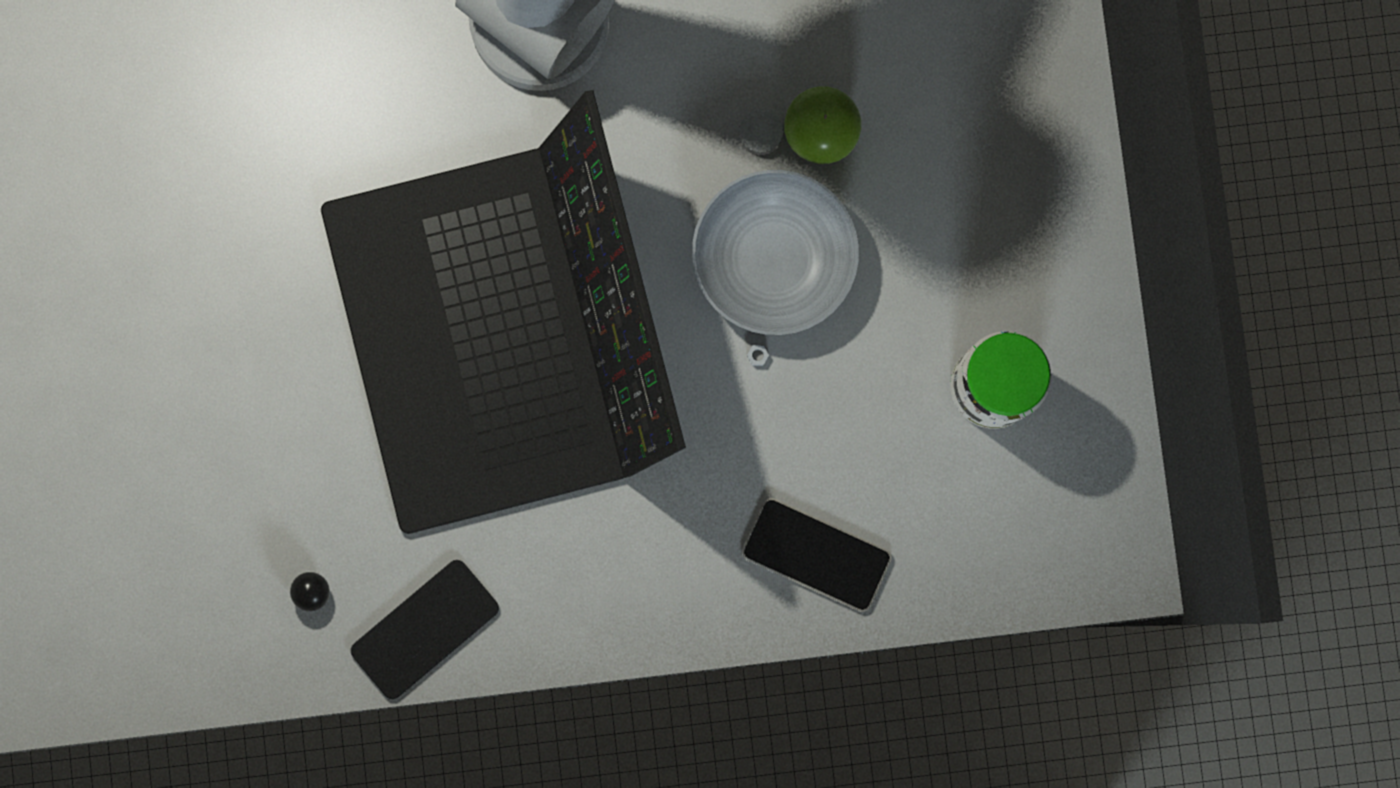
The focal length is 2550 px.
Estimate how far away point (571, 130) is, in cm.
247.6
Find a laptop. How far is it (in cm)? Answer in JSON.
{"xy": [503, 329], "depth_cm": 258.7}
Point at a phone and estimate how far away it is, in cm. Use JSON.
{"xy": [424, 629], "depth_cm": 256.2}
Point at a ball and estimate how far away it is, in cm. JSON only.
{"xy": [309, 591], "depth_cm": 253.3}
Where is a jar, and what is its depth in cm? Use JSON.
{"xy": [1000, 380], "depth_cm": 247.3}
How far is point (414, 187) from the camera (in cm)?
260.1
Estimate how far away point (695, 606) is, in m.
2.577
